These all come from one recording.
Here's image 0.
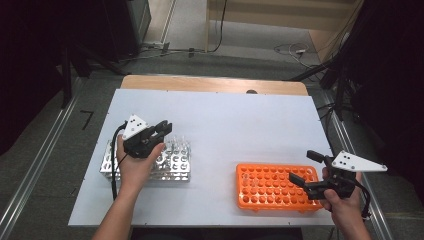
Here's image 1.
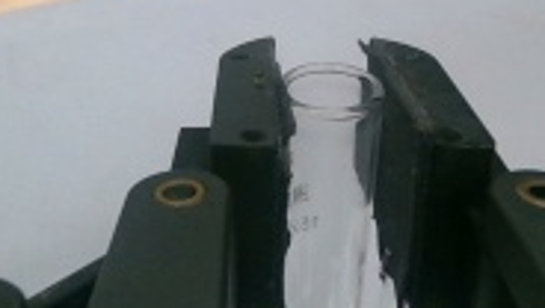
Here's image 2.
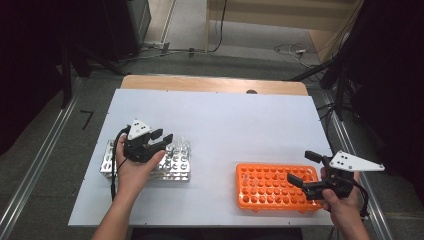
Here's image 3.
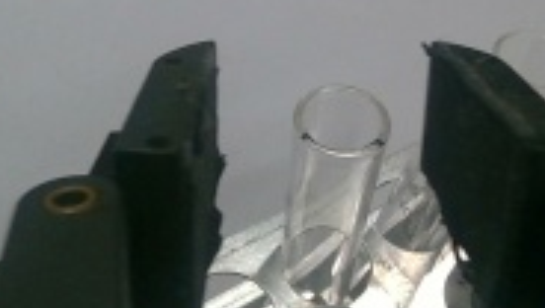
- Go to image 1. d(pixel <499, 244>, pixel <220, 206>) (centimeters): 3
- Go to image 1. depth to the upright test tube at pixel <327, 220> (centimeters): 9
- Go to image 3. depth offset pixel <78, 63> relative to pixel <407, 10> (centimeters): -4
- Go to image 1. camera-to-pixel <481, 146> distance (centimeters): 8
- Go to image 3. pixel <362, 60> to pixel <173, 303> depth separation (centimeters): 18
